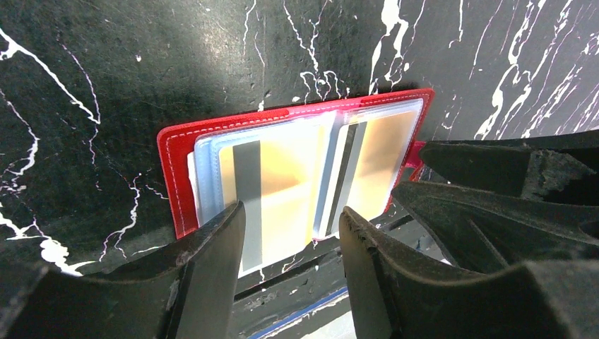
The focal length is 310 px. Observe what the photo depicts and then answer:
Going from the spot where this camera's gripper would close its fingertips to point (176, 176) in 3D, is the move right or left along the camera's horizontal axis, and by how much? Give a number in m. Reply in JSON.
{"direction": "left", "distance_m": 0.048}

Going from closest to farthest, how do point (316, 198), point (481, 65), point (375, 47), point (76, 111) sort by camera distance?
point (76, 111) < point (375, 47) < point (316, 198) < point (481, 65)

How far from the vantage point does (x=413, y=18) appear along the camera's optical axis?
6.03 inches

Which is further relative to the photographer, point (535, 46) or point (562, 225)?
point (535, 46)

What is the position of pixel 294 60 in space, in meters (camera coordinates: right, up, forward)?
(0.000, 0.048, 0.132)

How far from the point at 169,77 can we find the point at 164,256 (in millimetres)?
64

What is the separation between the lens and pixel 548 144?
0.482 ft

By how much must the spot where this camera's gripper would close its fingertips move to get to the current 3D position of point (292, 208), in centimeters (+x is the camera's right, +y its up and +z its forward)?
(0.2, -0.3, 2.7)

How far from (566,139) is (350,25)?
4.60 inches

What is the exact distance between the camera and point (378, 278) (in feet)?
0.262

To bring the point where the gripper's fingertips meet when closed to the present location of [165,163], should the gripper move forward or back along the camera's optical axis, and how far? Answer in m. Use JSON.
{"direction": "back", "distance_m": 0.025}

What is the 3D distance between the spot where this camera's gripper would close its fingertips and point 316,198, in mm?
37

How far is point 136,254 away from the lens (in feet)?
0.479

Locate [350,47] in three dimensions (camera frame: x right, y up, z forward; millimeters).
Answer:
(26, 59, 143)

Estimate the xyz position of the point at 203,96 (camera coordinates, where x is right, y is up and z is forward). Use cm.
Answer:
(-3.6, 3.0, 11.9)

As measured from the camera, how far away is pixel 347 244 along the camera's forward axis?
0.123 metres

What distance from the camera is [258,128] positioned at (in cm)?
13.8

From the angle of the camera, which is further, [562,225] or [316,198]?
[316,198]

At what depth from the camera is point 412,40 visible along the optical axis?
161 mm

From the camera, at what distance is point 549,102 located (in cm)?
31.4

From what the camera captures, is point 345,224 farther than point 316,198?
No

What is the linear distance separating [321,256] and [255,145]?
5.64 inches

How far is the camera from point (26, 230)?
0.370 ft

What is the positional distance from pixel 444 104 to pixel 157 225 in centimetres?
19.7

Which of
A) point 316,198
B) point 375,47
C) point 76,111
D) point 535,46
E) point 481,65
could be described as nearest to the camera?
point 76,111

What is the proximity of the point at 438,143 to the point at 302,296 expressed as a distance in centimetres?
17.5

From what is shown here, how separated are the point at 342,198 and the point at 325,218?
0.057 feet
